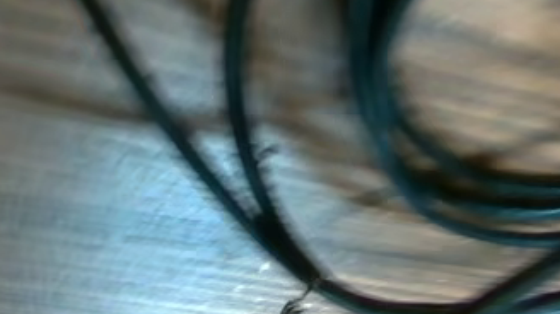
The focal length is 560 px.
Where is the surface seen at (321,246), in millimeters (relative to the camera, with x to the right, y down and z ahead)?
(10, 22, 140)

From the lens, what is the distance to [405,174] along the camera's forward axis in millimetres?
127

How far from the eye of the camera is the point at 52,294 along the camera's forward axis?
143 mm

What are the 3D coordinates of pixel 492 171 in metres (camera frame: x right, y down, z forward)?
(0.050, 0.003, 0.130)

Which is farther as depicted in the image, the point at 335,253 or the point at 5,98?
the point at 335,253

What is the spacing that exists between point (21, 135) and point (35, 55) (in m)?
0.019

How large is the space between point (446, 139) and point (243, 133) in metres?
0.045

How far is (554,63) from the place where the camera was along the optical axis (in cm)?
11.5

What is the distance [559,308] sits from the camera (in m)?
0.158

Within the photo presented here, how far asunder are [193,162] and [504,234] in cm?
8.0

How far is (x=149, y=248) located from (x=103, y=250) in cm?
1.1

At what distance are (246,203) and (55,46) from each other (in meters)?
0.053

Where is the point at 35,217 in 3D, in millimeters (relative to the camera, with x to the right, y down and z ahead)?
(-57, 14, 128)

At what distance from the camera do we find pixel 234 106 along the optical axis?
0.115 meters

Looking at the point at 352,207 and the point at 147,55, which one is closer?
the point at 147,55

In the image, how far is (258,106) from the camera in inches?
4.56

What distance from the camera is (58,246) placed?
134 mm

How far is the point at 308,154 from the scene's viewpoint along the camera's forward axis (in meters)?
0.124

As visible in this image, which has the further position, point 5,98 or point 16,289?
point 16,289

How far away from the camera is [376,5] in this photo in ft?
0.341
